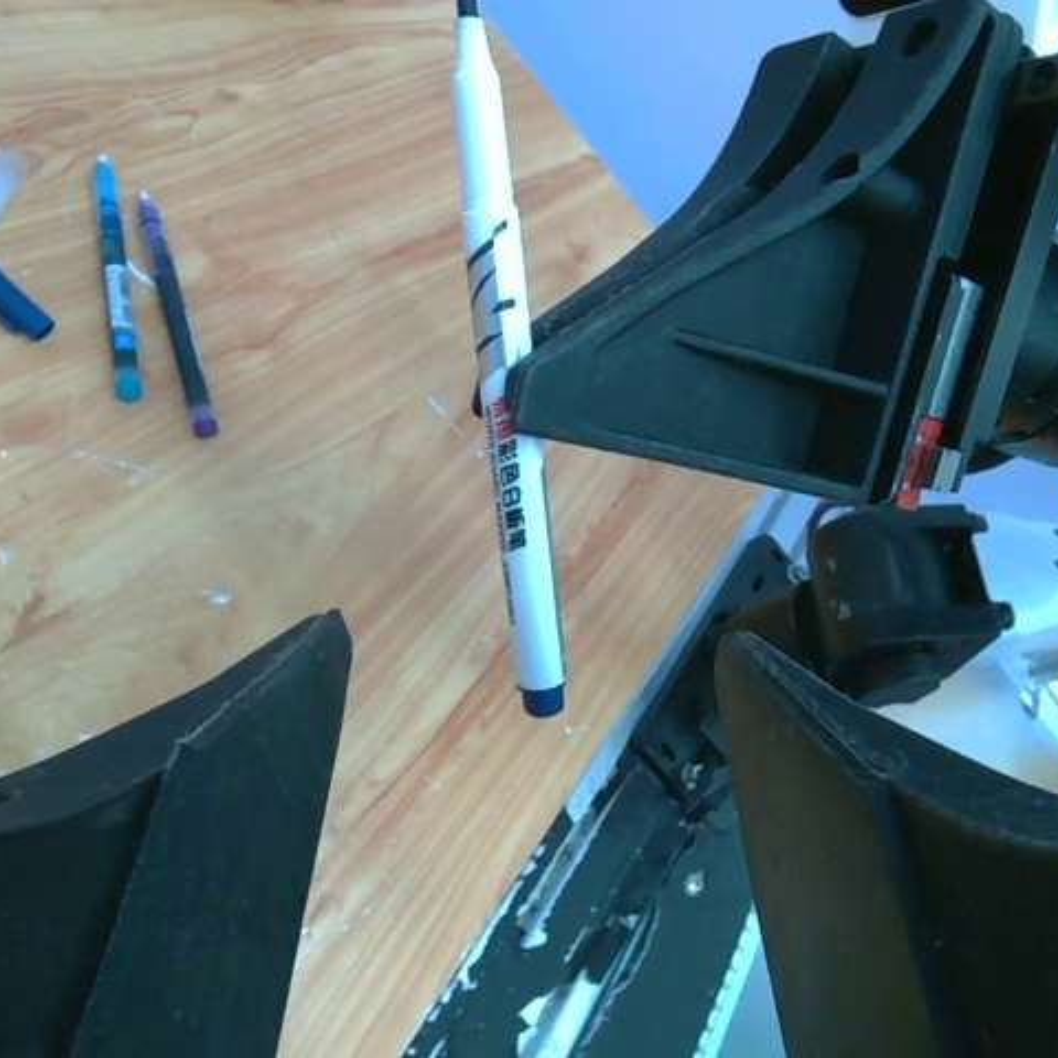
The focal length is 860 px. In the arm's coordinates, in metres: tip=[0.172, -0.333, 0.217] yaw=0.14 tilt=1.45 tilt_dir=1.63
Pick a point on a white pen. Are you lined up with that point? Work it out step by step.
White pen: pixel (488, 197)
Going straight down, the gripper lands at: (186, 841)
Offset right in the picture ~ -0.033 m (measured parallel to the ground, though from here the point appears right of the landing spot)
Offset up in the picture ~ 0.061 m
Picture right, in the arm's axes = (cos(yaw), sin(yaw)) = (cos(0.14), sin(0.14)) = (0.990, 0.140)
Picture up, in the arm's axes = (-sin(yaw), cos(yaw)) = (-0.140, 0.990)
Move = offset right * picture right + offset up * picture up = -0.033 * (0.990, 0.140) + 0.061 * (-0.140, 0.990) = (-0.041, 0.056) m
Target = tip + move = (0.172, -0.333) + (-0.041, 0.056) = (0.131, -0.277) m
Distance to move = sqrt((-0.041)**2 + 0.056**2) = 0.069 m
Lined up (within 0.02 m)? 0.069 >= 0.02, so no
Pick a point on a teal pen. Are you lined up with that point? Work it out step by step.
Teal pen: pixel (106, 188)
Going straight down, the gripper lands at: (186, 841)
Offset right in the picture ~ -0.099 m
Offset up in the picture ~ 0.253 m
Picture right, in the arm's axes = (cos(yaw), sin(yaw)) = (cos(0.14), sin(0.14)) = (0.990, 0.140)
Picture up, in the arm's axes = (-sin(yaw), cos(yaw)) = (-0.140, 0.990)
Move = offset right * picture right + offset up * picture up = -0.099 * (0.990, 0.140) + 0.253 * (-0.140, 0.990) = (-0.133, 0.237) m
Target = tip + move = (0.172, -0.333) + (-0.133, 0.237) = (0.039, -0.096) m
Distance to move = sqrt((-0.133)**2 + 0.237**2) = 0.272 m
Lined up (within 0.02 m)? 0.272 >= 0.02, so no
